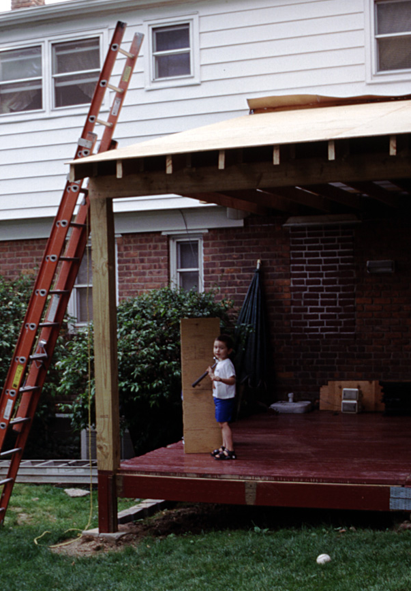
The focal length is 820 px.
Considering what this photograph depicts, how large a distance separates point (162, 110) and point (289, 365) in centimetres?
402

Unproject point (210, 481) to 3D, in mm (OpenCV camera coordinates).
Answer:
(41, 1590, 6908)

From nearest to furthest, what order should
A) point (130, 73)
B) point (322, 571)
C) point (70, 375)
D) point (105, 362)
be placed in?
point (322, 571) < point (105, 362) < point (130, 73) < point (70, 375)

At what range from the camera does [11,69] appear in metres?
12.7

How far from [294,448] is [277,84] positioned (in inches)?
214

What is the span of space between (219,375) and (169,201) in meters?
4.58

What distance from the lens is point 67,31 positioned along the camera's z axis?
40.3 feet

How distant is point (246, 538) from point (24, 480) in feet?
13.6

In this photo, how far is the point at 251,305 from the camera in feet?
35.9

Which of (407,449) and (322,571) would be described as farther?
(407,449)

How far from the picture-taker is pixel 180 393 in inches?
388

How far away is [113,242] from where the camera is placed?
7069 millimetres

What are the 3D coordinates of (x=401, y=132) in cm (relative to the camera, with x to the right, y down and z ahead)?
(137, -113, 573)

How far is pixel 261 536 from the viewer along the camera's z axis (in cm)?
661

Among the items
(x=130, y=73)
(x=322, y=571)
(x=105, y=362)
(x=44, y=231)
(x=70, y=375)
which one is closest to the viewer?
(x=322, y=571)

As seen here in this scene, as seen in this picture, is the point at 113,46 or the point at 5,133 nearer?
the point at 113,46

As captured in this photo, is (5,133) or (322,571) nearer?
(322,571)

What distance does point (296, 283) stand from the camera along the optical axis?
11064 mm

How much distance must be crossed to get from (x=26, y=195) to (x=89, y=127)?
4731 mm

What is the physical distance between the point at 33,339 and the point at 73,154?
17.6 feet

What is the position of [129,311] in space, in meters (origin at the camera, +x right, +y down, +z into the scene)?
(-0.96, 0.20, 10.26)

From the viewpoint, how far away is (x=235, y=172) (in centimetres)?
651

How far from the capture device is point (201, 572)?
5742 mm
